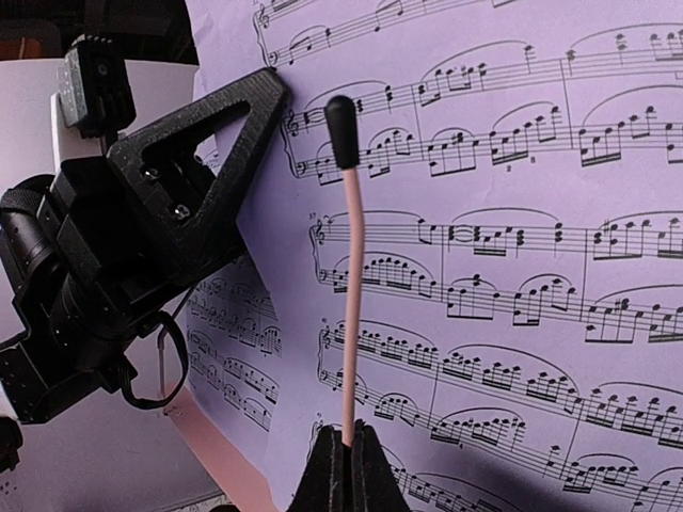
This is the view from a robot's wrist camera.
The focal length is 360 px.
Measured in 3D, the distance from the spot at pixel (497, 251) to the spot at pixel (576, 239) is 0.02 m.
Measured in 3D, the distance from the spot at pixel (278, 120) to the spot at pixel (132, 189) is 0.06 m.
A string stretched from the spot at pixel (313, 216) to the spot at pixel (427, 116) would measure 0.06 m.
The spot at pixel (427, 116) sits 0.10 m from the camera.
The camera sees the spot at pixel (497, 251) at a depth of 0.09 m.
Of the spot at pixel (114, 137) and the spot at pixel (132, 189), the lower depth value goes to the spot at pixel (132, 189).
